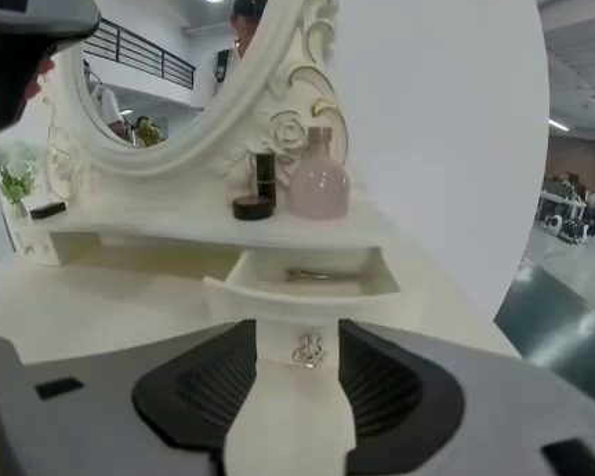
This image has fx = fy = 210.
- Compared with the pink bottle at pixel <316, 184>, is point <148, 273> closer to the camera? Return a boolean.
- False
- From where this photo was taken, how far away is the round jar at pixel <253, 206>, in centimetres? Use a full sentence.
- The camera sees the round jar at pixel <253, 206> at a depth of 23.1 cm.
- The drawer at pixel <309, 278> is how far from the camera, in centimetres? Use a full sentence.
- The drawer at pixel <309, 278> is at a depth of 25.9 cm.
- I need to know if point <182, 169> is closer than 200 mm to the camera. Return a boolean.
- False
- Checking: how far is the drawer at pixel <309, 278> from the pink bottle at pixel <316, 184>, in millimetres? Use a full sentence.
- From the drawer at pixel <309, 278> to the pink bottle at pixel <316, 184> it is 115 mm.
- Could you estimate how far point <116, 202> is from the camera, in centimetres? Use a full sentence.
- Looking through the camera, point <116, 202> is about 31.4 cm away.
